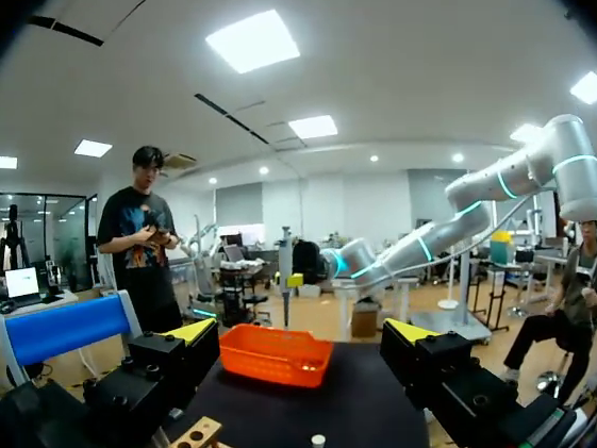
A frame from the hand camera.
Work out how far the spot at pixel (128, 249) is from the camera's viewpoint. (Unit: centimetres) Its depth is about 101cm.
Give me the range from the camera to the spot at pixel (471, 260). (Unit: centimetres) Somewhere near 197cm.
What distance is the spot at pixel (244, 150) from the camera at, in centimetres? The depth is 383cm.
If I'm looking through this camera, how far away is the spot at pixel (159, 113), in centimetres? Somewhere near 209cm.
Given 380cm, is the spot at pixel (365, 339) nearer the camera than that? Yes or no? Yes
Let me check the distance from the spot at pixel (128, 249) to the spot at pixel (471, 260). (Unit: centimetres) I get 308cm.
